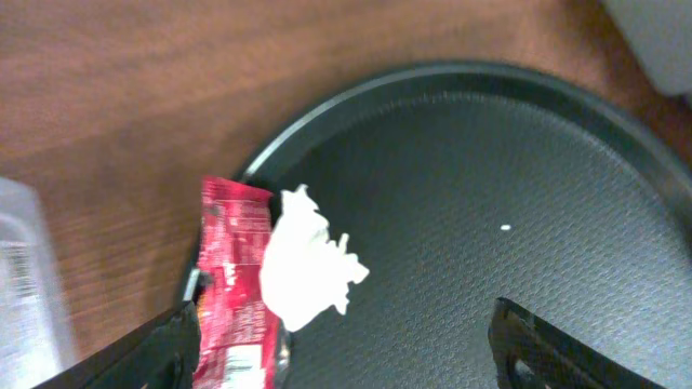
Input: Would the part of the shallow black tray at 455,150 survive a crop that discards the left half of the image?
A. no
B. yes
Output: B
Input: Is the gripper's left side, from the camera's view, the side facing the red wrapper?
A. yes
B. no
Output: A
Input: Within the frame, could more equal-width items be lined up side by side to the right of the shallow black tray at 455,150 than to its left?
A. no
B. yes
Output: A
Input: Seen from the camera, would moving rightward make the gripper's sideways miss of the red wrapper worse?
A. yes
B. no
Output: A
